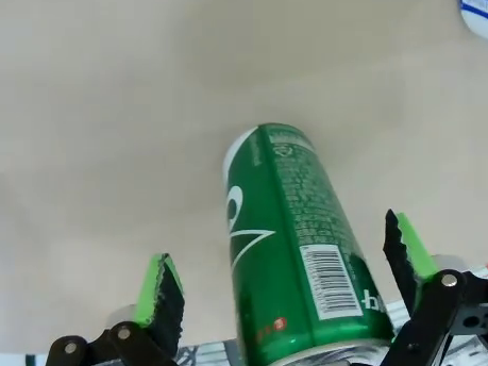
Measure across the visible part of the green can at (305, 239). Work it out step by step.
True size: about 4.6 cm
Endpoints: (230, 255), (350, 231)
Apparent size = sqrt((350 - 230)^2 + (255 - 231)^2) = 122 px
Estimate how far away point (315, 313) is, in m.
0.097
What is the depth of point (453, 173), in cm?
24.1
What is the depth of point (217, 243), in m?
0.248
